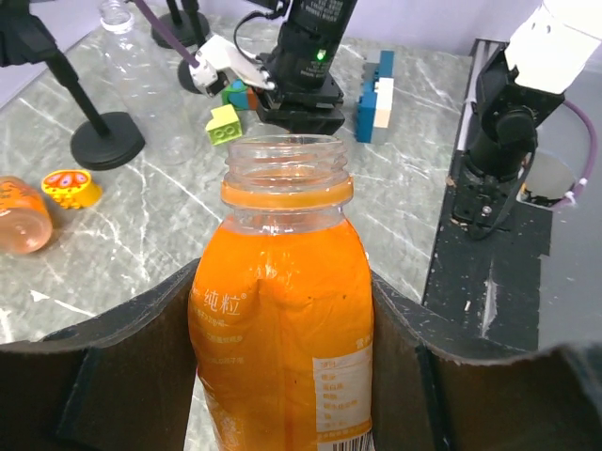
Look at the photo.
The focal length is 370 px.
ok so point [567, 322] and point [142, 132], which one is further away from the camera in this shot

point [142, 132]

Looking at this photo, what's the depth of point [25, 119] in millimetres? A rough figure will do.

591

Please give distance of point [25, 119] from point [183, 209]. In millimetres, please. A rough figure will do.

348

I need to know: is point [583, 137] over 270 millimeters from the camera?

Yes.

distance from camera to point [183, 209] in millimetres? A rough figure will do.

481

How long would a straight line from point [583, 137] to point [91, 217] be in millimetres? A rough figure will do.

680

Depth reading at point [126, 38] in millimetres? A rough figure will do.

371

